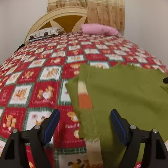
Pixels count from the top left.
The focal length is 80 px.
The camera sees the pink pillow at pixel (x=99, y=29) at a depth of 0.944 m.
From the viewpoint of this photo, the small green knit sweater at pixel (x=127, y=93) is 0.186 m away.
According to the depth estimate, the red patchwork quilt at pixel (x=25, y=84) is 0.239 m from the camera.
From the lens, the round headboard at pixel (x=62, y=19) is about 1.152 m away.
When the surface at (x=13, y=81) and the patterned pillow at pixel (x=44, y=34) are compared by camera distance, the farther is the patterned pillow at pixel (x=44, y=34).
